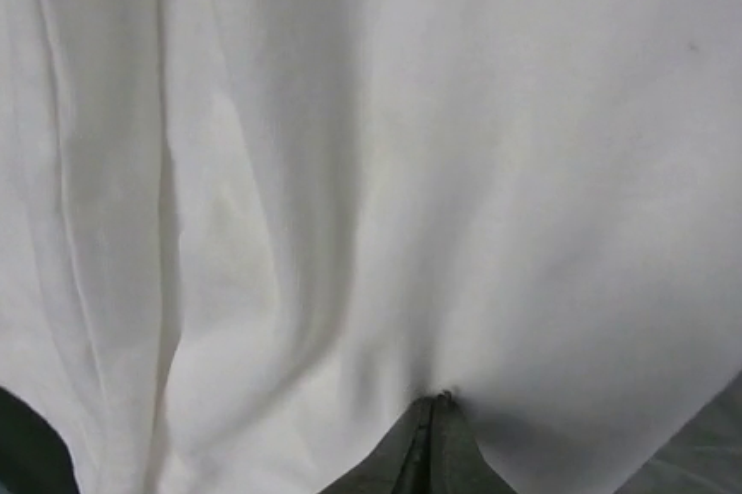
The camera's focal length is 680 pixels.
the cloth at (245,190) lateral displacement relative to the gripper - Left 4 cm
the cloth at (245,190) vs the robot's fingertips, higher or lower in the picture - Higher
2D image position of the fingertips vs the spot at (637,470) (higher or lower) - Higher
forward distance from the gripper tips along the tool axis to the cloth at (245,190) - 3 cm
